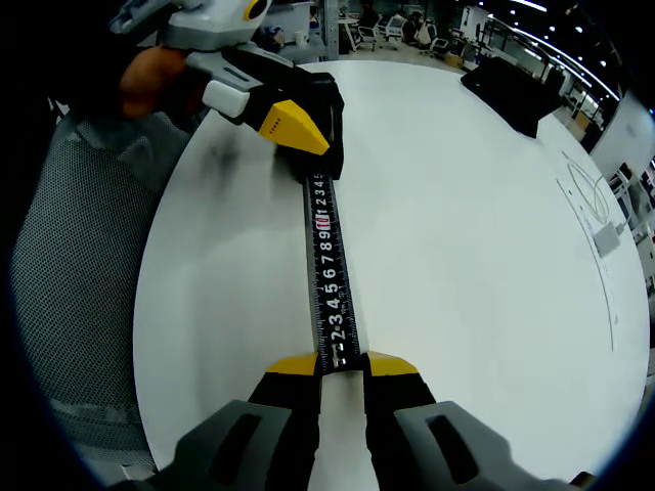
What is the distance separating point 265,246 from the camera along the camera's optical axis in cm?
16.1

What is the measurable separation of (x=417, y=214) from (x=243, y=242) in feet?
0.473

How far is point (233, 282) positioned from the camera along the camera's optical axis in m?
0.149

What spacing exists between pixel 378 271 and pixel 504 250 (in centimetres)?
12.3

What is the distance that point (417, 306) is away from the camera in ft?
0.453

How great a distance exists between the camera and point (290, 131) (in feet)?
0.420

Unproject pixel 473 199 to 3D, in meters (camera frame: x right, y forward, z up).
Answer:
(0.134, 0.178, 0.050)

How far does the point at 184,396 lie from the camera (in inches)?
4.24

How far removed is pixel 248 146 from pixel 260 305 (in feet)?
0.614

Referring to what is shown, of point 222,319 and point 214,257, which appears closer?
point 222,319

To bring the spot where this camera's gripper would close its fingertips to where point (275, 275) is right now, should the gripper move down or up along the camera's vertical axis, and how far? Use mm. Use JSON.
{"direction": "up", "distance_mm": 44}

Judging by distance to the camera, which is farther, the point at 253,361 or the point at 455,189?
the point at 455,189

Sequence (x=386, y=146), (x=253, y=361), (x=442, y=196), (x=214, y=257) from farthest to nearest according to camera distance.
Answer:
1. (x=386, y=146)
2. (x=442, y=196)
3. (x=214, y=257)
4. (x=253, y=361)

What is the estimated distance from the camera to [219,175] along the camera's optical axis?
0.202 m

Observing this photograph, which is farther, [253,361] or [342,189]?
[342,189]

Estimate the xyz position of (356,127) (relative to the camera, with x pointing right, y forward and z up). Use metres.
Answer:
(0.025, 0.228, 0.148)

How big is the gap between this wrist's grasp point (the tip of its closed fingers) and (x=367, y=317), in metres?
0.027

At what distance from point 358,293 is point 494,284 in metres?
0.114

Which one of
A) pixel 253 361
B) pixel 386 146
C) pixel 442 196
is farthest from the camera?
pixel 386 146

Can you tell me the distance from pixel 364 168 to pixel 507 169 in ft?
0.648

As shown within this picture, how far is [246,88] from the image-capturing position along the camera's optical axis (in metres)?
0.105

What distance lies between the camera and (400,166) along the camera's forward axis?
19.6 centimetres

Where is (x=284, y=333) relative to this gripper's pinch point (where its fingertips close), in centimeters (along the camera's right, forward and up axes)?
(-3.8, 0.7, 0.8)

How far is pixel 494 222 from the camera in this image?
16.7 centimetres

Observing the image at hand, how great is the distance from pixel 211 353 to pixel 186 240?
0.105m

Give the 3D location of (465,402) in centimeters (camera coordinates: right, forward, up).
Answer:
(9.0, 10.4, -10.6)

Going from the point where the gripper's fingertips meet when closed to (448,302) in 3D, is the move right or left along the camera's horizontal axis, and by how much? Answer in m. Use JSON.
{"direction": "right", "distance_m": 0.077}
